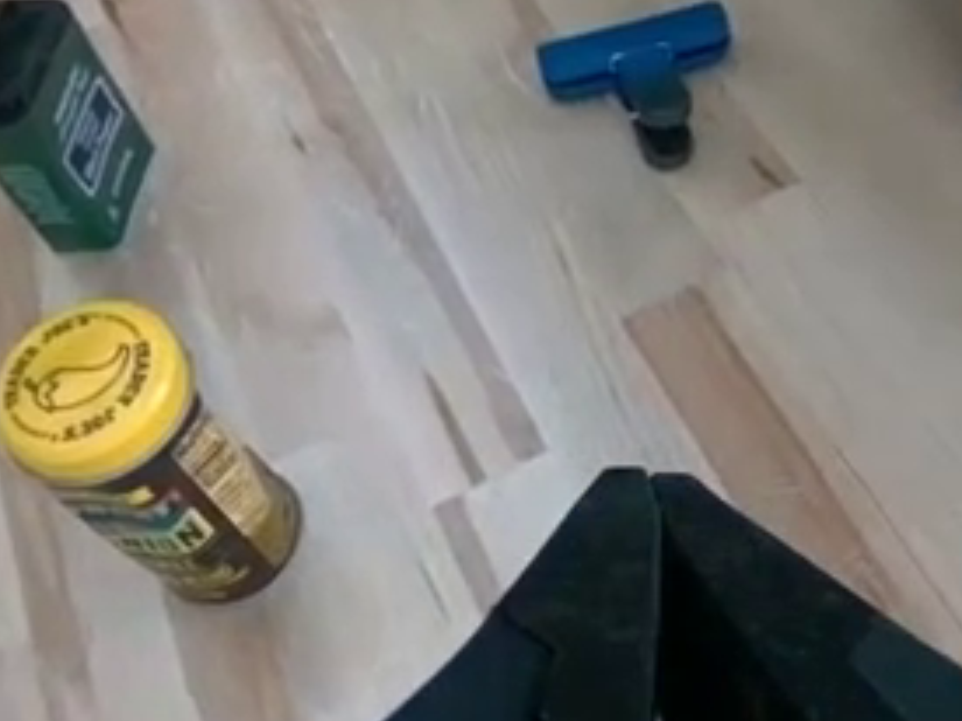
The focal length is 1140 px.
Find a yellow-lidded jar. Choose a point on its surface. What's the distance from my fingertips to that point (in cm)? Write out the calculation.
Where the fingertips would meet: pixel (657, 517), depth ≈ 10.9 cm
Yellow-lidded jar: pixel (110, 428), depth ≈ 27.4 cm
Ahead = object depth − fingertip depth = 27.4 − 10.9 = 16.5 cm
Right of the fingertips ≈ -11.7 cm
Down from the fingertips ≈ 0.7 cm
Total distance = √(ahead² + right² + down²) = √(16.5² + (-11.7)² + 0.7²) = 20.2 cm
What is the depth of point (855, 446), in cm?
36.4
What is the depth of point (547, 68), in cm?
44.8
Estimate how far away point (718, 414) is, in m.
0.376
